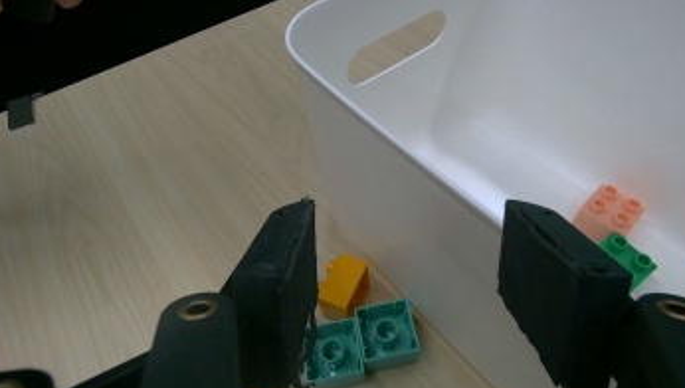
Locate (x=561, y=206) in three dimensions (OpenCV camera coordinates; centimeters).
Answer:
(15.7, 0.9, 29.8)

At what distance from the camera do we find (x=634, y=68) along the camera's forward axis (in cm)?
24.5

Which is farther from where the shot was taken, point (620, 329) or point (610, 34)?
point (610, 34)

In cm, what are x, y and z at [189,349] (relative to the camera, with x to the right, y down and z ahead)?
(-2.1, 2.1, 5.9)

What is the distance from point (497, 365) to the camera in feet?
0.654

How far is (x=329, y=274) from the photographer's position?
25.4 centimetres

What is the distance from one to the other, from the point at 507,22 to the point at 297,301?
278 millimetres

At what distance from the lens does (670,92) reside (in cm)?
23.5

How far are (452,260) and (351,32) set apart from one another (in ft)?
0.461

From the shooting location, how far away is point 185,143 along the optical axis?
38.3cm

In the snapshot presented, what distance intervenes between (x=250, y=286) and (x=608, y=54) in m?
0.274

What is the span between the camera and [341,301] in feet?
0.794

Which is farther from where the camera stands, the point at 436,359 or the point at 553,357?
the point at 436,359

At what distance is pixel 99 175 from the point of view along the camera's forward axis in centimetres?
36.8

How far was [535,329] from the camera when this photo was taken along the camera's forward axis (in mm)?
78

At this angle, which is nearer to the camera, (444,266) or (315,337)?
(444,266)

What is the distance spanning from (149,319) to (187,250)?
0.173ft

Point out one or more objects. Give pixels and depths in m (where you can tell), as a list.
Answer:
- green brick (630, 256)
- peach brick (608, 206): 0.271 m
